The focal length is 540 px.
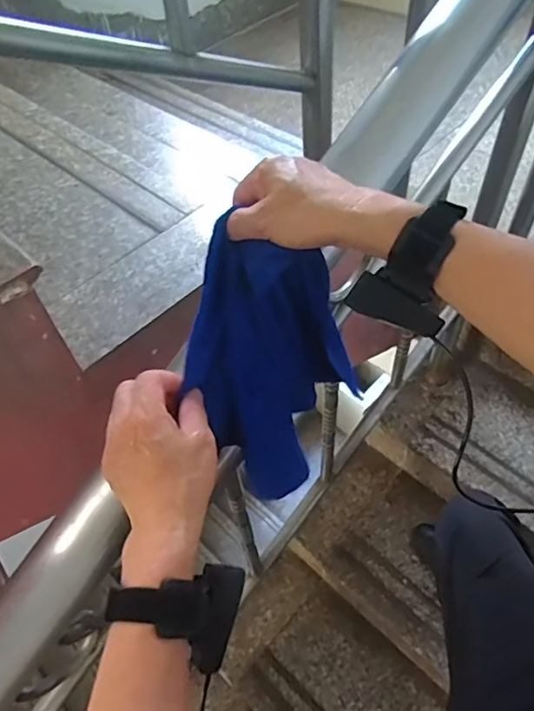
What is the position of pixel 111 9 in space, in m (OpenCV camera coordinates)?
(-0.531, -1.183, 1.820)

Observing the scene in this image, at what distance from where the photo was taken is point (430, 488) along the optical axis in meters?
1.204

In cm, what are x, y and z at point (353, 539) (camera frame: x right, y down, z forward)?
(19.1, 40.4, 118.2)

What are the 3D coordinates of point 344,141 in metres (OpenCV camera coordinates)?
(0.075, -0.208, 0.519)

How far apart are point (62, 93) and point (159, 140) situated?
15.00 inches

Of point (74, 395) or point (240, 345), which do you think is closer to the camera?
point (240, 345)

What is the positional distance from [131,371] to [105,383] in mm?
35

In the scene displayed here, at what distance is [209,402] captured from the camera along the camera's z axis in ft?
1.595

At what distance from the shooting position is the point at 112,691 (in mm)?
330

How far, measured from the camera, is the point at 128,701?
12.80 inches

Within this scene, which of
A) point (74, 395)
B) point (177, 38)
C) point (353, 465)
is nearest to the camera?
point (177, 38)

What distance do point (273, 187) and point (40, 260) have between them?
467 millimetres

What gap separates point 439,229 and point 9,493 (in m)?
0.585

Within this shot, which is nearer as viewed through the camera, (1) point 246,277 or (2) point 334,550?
(1) point 246,277

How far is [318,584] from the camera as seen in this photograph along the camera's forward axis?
4.103 ft

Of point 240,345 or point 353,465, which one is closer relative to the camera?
point 240,345

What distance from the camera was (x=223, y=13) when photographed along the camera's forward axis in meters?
2.073

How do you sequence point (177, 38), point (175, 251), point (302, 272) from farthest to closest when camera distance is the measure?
1. point (175, 251)
2. point (177, 38)
3. point (302, 272)

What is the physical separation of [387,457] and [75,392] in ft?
2.744

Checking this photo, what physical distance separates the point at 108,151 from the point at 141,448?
0.671 m

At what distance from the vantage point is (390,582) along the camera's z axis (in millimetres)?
1116

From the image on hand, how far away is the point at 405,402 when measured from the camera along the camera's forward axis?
121.9cm

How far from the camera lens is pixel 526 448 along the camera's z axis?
1130 millimetres
